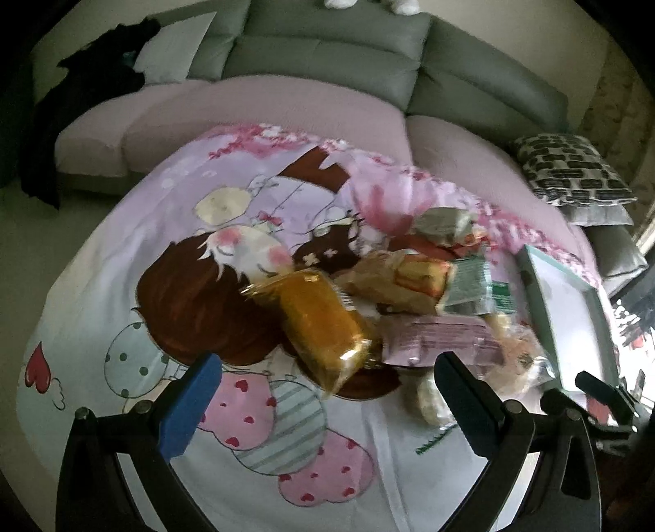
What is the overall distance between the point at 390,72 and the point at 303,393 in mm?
1056

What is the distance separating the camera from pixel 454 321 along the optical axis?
0.566ft

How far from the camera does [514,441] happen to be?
0.146 feet

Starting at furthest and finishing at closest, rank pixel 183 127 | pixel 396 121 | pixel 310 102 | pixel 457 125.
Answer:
pixel 457 125, pixel 396 121, pixel 310 102, pixel 183 127

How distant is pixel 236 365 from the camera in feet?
0.561

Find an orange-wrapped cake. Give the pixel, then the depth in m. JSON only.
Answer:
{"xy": [324, 323], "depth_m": 0.163}

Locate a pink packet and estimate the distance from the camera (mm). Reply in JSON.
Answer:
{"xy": [438, 338], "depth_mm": 165}

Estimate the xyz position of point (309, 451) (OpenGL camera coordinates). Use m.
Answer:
(-0.012, -0.119, -0.148)

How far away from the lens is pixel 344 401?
173 mm

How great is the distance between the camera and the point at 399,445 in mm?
159

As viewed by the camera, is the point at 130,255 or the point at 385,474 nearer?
the point at 385,474

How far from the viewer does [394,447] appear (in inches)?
6.21

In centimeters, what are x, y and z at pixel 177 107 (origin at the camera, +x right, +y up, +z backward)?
(-40.7, 47.9, -47.3)

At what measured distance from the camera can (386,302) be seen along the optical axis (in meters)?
0.200

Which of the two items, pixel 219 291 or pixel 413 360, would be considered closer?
pixel 413 360

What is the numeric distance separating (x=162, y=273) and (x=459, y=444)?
30.4cm

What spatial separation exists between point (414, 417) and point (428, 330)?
76 millimetres

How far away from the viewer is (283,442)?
0.148 m

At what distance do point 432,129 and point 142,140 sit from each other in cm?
84.1
